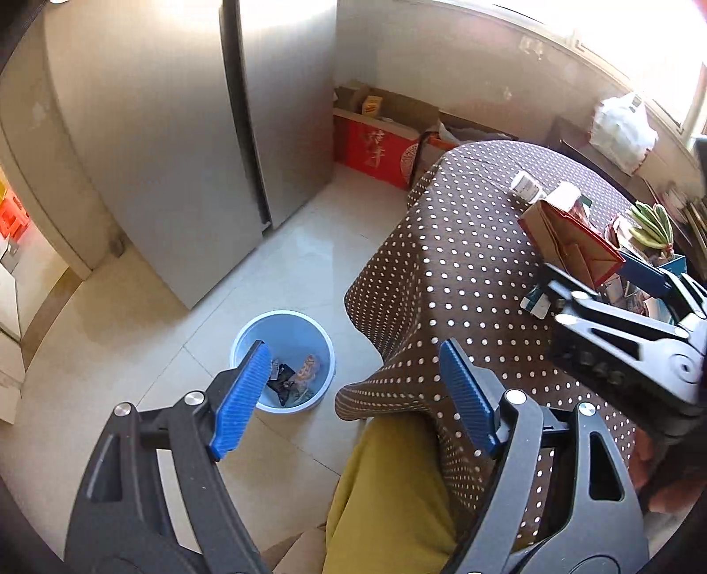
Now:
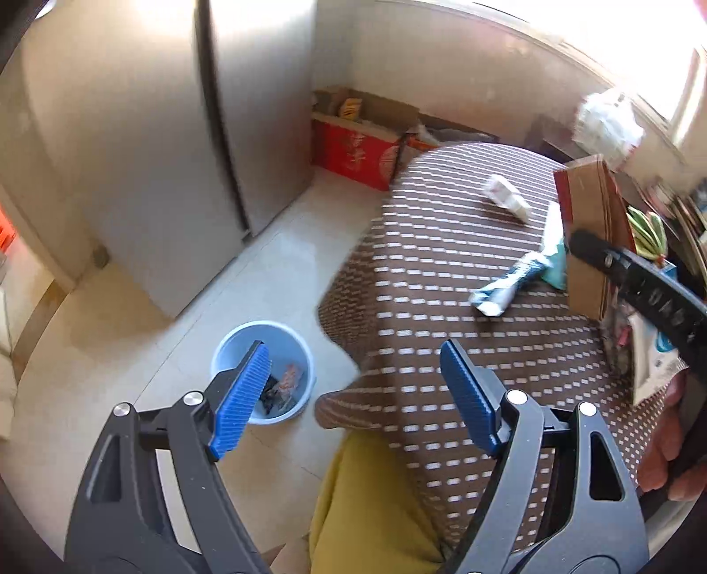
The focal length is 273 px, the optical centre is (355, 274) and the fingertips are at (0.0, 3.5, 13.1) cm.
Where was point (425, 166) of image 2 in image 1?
[452, 162]
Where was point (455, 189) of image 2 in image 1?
[484, 183]
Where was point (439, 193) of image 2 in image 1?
[468, 187]
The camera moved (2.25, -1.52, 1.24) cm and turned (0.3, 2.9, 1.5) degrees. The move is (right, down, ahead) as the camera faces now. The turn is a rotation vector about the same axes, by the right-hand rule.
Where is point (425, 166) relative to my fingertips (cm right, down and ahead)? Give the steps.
Match in image 1: (452, 162)
Lens distortion: too large to triangulate
Depth ≈ 29.3 cm
Right of the camera ≈ 8.1 cm
Down from the camera ≈ -12.6 cm
From the fingertips = (right, down, depth) - fingertips = (8.1, -12.6, 29.3) - (0.0, 3.5, 13.1) = (8.1, -16.1, 16.2) cm
Would the fingertips close on that exact spot? no
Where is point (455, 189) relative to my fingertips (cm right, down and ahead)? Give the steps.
Match in image 1: (484, 183)
Lens distortion: too large to triangulate
Depth ≈ 27.4 cm
Right of the camera ≈ 11.0 cm
Down from the camera ≈ -9.4 cm
From the fingertips = (right, down, depth) - fingertips = (11.0, -9.4, 27.4) - (0.0, 3.5, 13.1) = (11.0, -12.9, 14.3) cm
Would the fingertips close on that exact spot? no
